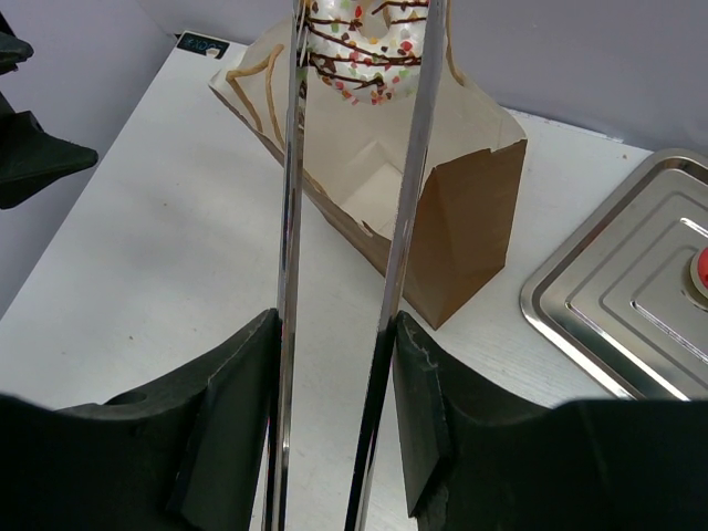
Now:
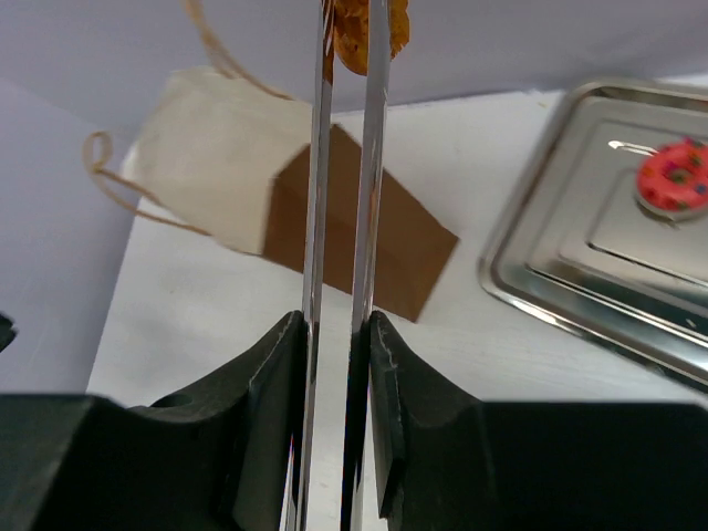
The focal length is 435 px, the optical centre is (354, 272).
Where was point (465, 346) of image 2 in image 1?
[486, 360]
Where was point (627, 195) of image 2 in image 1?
[678, 269]
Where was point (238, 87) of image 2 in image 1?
hidden
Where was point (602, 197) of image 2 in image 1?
[656, 263]
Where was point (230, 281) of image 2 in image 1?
[241, 217]
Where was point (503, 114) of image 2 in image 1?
[584, 151]
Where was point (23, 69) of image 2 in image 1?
out of view
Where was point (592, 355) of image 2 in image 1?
hidden
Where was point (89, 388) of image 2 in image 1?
[30, 280]
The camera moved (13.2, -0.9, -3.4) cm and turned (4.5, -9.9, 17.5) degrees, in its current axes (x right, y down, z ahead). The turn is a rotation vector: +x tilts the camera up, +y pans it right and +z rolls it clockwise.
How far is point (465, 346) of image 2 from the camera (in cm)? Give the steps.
Match in image 1: (486, 360)
Lens distortion: small
Corrected for the turn = (486, 360) rotated by (-4.5, 9.9, -17.5) degrees = (604, 344)
Parallax in x = 604 - 465 = 139 px
Pixels from centre = 604 - 354 = 250 px
Depth = (focal length * move right - pixels from centre * move ahead) / parallax = (435 * 13.2 - 250 * (-3.4)) / 139 = (5742 - (-850)) / 139 = 6592 / 139 = 47.4 cm
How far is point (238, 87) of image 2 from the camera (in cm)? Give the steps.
Match in image 1: hidden, so can't triangulate
Depth ≈ 34.8 cm
